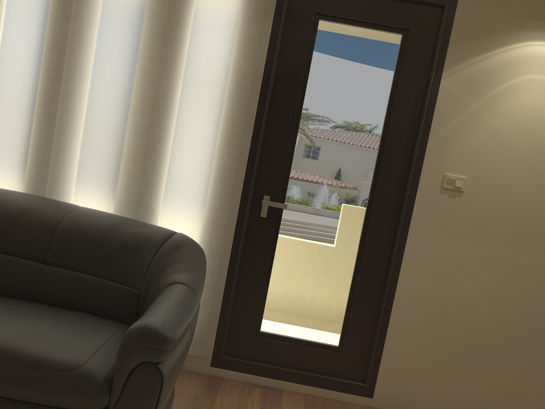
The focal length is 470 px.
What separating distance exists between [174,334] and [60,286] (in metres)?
0.88

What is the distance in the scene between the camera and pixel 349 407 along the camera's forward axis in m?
2.82

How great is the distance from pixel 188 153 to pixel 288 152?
0.59 metres

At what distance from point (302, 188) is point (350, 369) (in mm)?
1146

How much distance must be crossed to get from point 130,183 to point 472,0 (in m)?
2.23

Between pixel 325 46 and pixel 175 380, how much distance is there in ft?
6.49

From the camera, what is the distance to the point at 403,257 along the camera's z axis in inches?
110

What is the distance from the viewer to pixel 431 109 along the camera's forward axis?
107 inches

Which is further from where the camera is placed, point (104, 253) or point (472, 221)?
point (472, 221)

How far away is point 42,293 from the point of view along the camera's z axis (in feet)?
7.88

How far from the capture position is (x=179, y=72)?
2.74 metres

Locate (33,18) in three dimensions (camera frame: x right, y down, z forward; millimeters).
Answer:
(-1385, -1080, 2739)

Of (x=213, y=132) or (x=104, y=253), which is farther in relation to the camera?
(x=213, y=132)

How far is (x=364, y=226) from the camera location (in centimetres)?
283

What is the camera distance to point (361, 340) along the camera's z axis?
2868mm

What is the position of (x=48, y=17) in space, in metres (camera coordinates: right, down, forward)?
(-1.30, -1.08, 2.74)

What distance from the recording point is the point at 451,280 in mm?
2796

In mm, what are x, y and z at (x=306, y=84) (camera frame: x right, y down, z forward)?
(198, -701, 2771)

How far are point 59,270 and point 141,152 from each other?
804mm

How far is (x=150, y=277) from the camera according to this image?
95.4 inches

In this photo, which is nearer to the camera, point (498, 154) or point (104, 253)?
point (104, 253)
